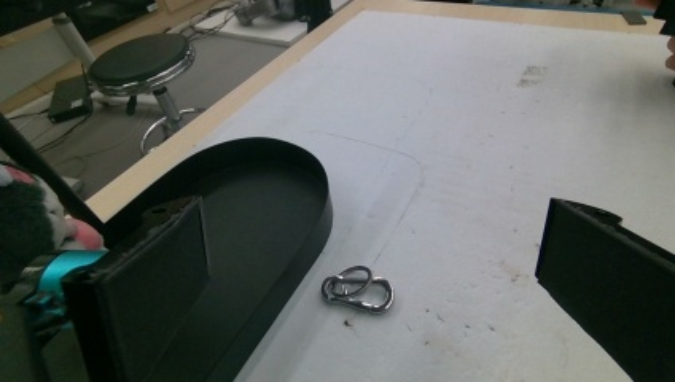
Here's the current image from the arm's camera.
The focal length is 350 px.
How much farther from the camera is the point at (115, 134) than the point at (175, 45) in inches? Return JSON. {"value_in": 21.5}
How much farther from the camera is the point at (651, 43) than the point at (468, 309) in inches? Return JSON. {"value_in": 7.6}
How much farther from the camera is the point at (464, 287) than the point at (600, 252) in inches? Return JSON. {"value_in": 6.1}
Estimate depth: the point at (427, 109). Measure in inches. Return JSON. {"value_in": 14.6}
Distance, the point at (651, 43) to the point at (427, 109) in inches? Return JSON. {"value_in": 11.7}
